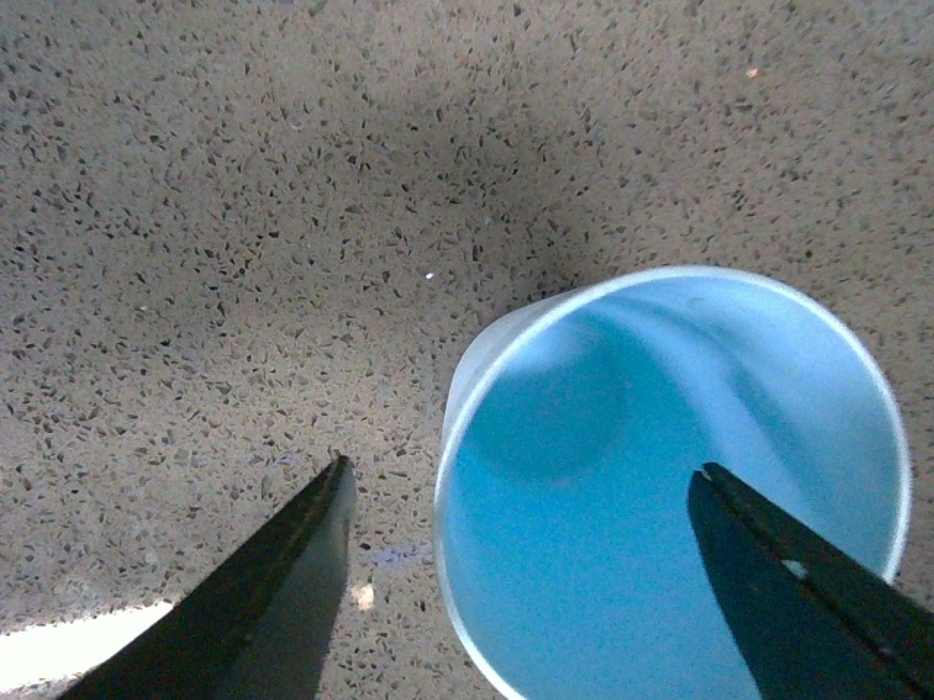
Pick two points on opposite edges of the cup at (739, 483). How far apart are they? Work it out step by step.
Actual span ≈ 7.2 cm
Edges: (437, 483), (909, 483)
Apparent span = 909 − 437 = 472 px
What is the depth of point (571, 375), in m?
0.166
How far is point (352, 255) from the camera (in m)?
0.158
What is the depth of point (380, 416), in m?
0.164
